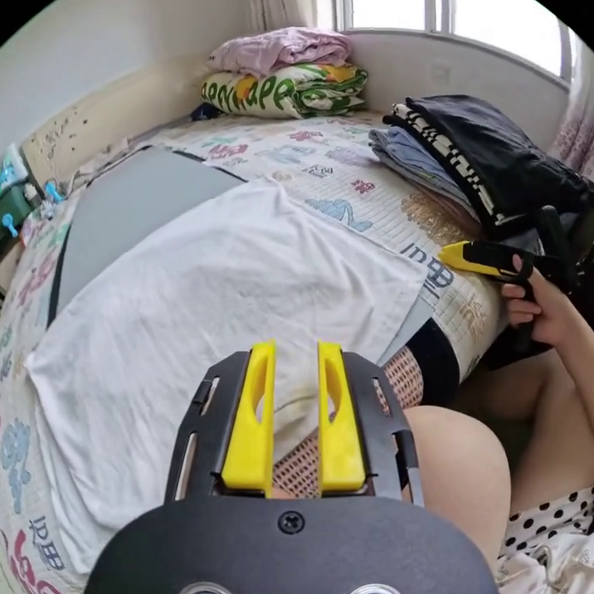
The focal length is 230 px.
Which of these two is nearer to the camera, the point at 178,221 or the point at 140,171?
the point at 178,221

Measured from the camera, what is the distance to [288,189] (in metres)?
0.66

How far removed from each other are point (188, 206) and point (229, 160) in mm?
410

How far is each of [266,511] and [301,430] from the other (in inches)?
9.51

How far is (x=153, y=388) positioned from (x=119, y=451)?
0.11 m

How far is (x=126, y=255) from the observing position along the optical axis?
1.491ft

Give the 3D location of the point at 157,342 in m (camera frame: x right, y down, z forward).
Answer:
(-0.219, 0.063, 0.322)

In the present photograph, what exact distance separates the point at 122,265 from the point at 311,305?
1.389 ft

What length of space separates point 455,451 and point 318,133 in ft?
4.58

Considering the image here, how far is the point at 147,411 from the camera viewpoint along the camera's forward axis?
0.864 ft

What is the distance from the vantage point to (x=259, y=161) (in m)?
0.84

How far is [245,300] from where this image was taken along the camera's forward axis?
14.10 inches

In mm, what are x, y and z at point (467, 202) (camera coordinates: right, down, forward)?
(453, -275, 514)

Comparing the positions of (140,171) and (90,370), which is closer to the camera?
(90,370)

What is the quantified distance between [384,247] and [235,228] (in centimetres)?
30.7

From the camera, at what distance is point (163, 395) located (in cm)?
27.9

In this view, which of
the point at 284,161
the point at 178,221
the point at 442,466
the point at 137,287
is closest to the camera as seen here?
the point at 442,466

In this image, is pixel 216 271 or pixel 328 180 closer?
pixel 216 271

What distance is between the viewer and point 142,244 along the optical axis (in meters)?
0.47

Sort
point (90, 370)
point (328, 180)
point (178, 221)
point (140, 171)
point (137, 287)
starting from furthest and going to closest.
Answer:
point (140, 171)
point (328, 180)
point (178, 221)
point (137, 287)
point (90, 370)

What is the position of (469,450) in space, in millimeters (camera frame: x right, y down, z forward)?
(183, 150, 167)

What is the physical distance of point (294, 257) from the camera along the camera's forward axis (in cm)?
40.6

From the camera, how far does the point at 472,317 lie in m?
0.39
